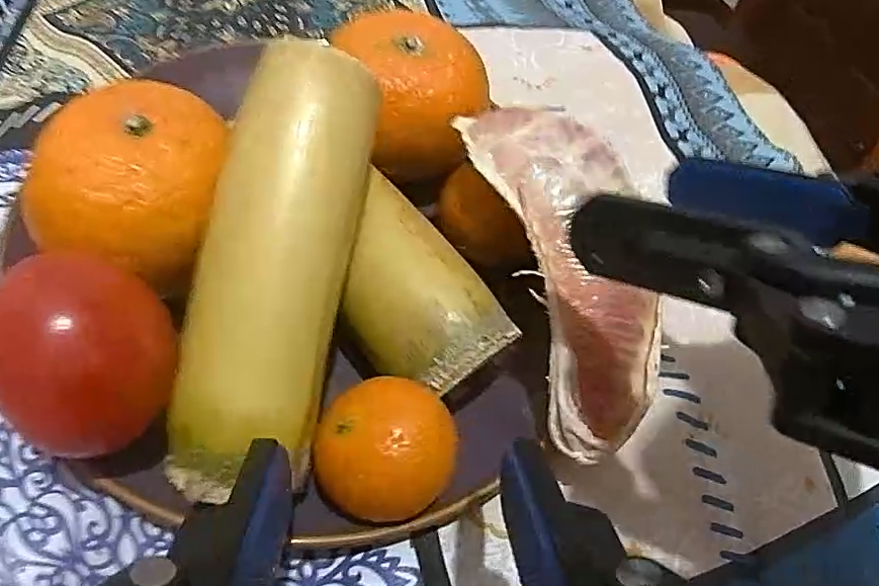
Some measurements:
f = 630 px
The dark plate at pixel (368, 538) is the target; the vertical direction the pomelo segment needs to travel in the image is down.
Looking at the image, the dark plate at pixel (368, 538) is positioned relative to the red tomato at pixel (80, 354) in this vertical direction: down.
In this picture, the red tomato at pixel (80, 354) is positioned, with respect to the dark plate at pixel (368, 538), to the left.
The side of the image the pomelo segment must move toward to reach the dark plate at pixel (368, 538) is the left.
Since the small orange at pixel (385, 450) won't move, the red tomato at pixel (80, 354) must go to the right in the image to meet it.
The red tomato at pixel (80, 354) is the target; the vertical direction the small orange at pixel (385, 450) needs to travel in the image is up.
